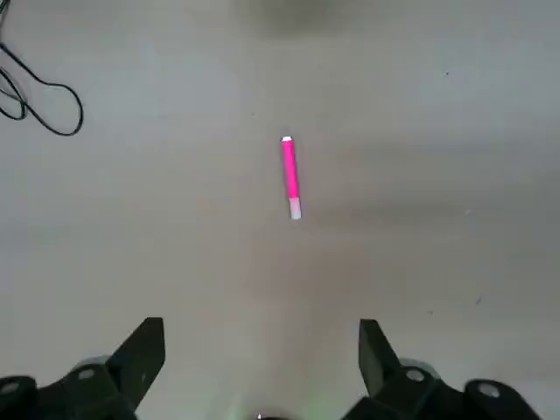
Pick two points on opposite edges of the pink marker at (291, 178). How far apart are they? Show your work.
Physical span ≈ 13.4 cm
Edges: (287, 136), (296, 219)
Span in pixels = √((296 - 287)² + (219 - 136)²) = 83 px
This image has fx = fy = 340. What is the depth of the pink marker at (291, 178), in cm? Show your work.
Depth = focal length × physical span / span in pixels = 340 × 13.4 / 83 = 54.9 cm
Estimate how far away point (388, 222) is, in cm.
56.8
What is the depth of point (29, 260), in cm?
58.8
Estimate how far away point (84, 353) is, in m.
0.638
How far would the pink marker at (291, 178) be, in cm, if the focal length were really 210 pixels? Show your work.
Depth = focal length × physical span / span in pixels = 210 × 13.4 / 83 = 33.9 cm
